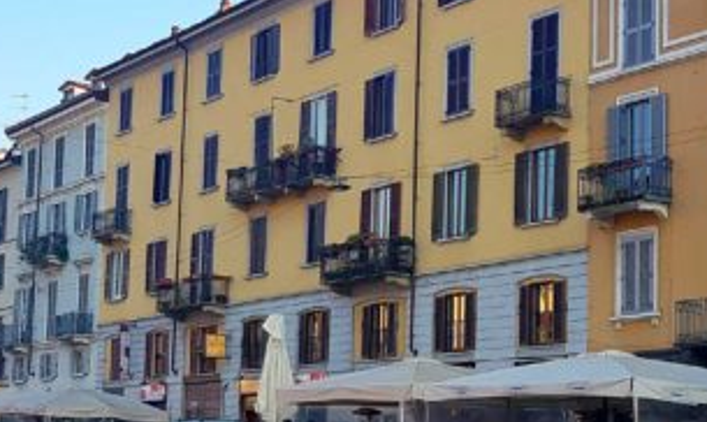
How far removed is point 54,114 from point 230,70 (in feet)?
43.8

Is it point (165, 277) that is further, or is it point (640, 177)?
point (165, 277)

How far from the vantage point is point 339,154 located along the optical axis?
4074 centimetres

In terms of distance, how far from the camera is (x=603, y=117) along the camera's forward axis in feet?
107

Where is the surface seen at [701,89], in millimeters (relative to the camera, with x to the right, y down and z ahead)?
(7048, -2463, 30561)

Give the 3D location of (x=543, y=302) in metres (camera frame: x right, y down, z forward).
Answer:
(4.25, 2.05, 33.42)

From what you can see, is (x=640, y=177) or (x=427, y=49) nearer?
(x=640, y=177)

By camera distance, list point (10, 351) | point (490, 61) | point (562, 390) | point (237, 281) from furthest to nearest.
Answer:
point (10, 351) > point (237, 281) > point (490, 61) > point (562, 390)

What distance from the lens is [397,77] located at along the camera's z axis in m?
39.0

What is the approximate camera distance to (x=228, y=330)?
44793mm

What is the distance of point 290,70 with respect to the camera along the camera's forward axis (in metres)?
43.2

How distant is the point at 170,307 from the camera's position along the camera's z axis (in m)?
46.4

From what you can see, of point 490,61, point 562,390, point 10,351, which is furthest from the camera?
point 10,351

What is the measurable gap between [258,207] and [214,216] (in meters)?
2.70

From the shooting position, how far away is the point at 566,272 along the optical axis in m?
32.8

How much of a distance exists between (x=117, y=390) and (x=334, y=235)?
44.0 feet

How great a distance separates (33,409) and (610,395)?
18.3 m

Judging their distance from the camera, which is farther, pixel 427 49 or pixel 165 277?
pixel 165 277

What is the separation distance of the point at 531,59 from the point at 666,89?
4274mm

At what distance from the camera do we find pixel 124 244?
51285 mm

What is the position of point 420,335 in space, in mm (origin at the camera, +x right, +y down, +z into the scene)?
(1653, 3058, 36635)

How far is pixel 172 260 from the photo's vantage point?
47.9 metres

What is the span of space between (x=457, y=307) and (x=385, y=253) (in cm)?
262
